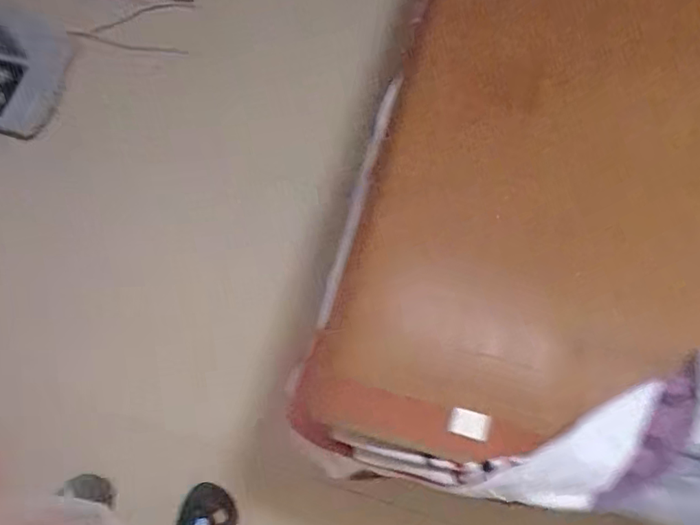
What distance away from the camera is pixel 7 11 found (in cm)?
97.2

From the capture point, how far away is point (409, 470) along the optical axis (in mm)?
596

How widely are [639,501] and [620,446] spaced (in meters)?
0.072

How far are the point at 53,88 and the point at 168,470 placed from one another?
0.808m

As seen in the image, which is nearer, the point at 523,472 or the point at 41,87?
the point at 523,472

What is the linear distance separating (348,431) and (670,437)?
13.25 inches

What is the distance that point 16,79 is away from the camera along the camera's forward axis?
1082mm

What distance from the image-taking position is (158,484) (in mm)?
1103

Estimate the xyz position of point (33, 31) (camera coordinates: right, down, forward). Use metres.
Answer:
(-0.589, -0.430, 1.001)

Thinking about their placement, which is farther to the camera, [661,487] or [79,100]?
[79,100]

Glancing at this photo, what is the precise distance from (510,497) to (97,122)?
103.6 centimetres

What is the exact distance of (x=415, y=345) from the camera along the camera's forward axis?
35.20 inches

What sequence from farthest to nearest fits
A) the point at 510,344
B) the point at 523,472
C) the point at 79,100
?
the point at 79,100, the point at 510,344, the point at 523,472

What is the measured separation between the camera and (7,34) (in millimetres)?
1025

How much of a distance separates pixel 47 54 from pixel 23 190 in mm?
306

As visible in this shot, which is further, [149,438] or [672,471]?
[149,438]

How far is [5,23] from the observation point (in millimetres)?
1000

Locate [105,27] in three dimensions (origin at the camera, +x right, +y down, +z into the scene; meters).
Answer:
(-0.458, -0.440, 1.009)

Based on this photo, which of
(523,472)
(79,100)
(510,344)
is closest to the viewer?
(523,472)

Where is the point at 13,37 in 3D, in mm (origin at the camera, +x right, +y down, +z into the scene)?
(-642, -429, 1027)

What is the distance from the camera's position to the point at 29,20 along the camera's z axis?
0.983 m

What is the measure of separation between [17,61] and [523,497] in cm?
116.7

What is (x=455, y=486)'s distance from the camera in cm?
57.1
